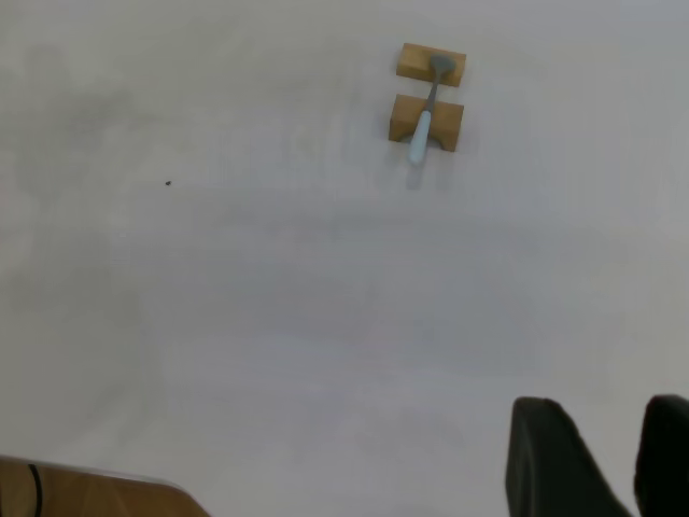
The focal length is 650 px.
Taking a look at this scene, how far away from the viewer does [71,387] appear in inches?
18.48

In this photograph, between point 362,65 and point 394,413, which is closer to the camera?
point 394,413

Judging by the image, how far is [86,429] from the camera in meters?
0.455

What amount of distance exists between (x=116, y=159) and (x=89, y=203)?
47 mm

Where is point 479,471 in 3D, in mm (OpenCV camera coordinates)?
(95, 140, 445)

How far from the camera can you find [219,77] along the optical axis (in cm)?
61.4

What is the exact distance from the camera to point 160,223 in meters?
0.536

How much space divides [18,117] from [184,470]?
0.353 m

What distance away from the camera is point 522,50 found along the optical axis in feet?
2.086

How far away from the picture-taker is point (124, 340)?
48.7 cm

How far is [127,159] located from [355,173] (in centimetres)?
19.7

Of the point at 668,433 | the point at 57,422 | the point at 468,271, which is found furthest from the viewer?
the point at 468,271

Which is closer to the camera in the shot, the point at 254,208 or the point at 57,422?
the point at 57,422

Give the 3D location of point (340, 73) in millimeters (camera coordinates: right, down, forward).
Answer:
(1, -180, 618)

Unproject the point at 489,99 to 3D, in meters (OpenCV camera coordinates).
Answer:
(0.138, -0.152, 0.605)

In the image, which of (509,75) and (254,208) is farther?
(509,75)

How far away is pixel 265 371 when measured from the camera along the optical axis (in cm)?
47.7

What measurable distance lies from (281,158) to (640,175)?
30.8 centimetres

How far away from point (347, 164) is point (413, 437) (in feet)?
0.788

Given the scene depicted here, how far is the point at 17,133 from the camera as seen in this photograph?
57.8 cm

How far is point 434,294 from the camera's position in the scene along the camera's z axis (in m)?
0.509

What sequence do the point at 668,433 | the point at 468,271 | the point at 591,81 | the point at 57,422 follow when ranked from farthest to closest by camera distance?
the point at 591,81, the point at 468,271, the point at 57,422, the point at 668,433

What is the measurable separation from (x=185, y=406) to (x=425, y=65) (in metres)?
0.370
